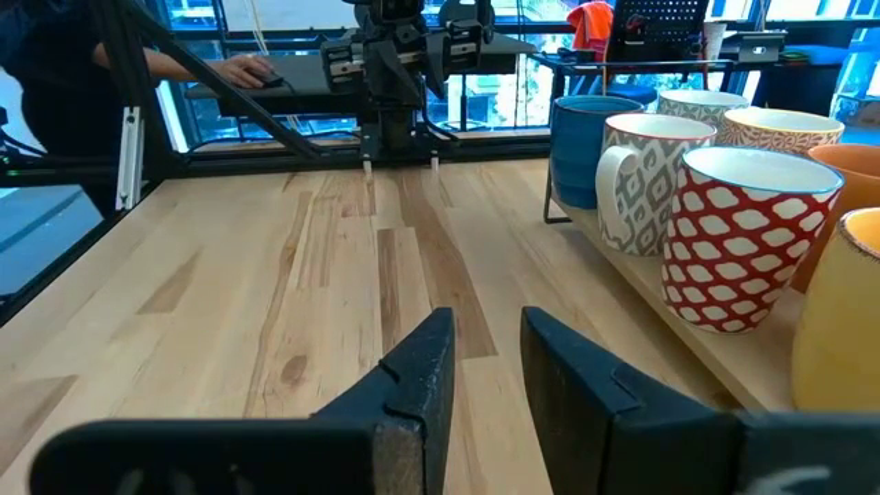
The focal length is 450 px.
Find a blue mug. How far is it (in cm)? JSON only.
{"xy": [582, 112], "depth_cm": 41.2}
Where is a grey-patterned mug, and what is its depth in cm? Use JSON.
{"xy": [649, 139], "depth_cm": 32.9}
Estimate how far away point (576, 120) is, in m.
0.419
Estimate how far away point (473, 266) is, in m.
0.457
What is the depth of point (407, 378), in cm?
6.8
